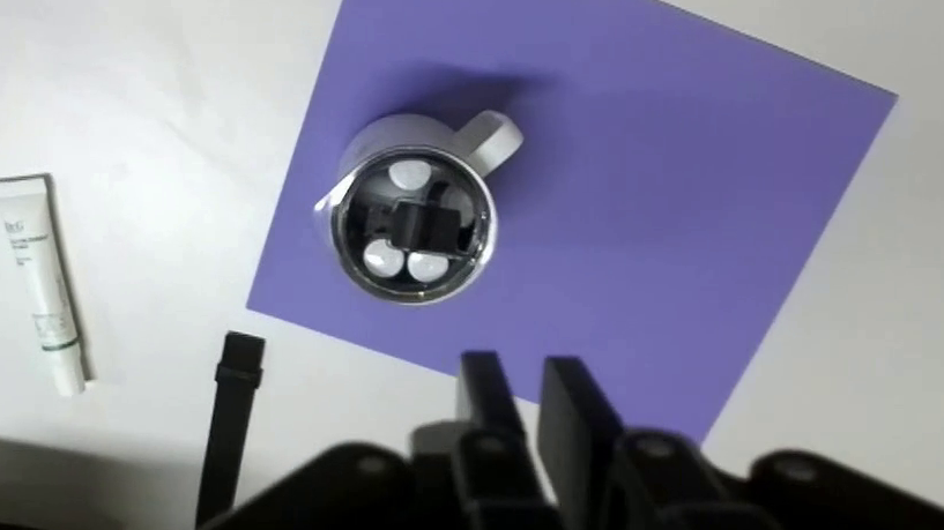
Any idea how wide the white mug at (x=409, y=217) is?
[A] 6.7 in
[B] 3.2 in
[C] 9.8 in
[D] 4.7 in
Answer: [B]
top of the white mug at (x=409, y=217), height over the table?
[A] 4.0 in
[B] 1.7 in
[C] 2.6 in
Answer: [A]
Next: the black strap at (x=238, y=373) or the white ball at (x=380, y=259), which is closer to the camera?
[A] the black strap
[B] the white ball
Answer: [B]
